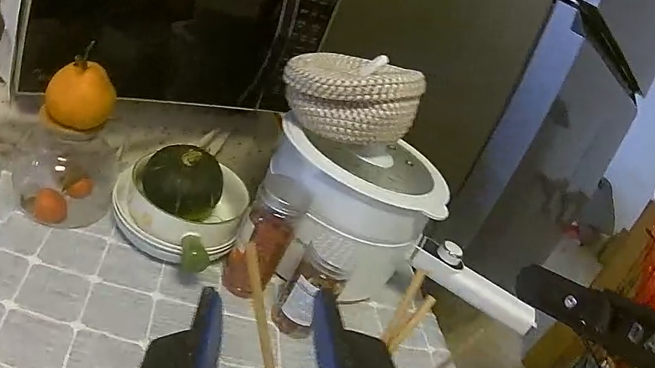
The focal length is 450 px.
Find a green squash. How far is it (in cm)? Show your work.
Pixel: (180, 177)
Opposite edges: (146, 161), (220, 198)
Size in pixels = √((220 − 146)² + (198 − 161)²) = 83 px
Actual size ≈ 10.1 cm
Distance = focal length × actual size ÷ size in pixels = 450 × 10.1 ÷ 83 = 54.8 cm
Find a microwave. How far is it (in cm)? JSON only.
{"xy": [192, 9], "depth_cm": 55.0}
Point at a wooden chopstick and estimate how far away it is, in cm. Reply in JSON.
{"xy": [253, 252], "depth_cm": 30.1}
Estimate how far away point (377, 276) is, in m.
0.562
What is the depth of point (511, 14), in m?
0.602
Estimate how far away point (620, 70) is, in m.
0.722
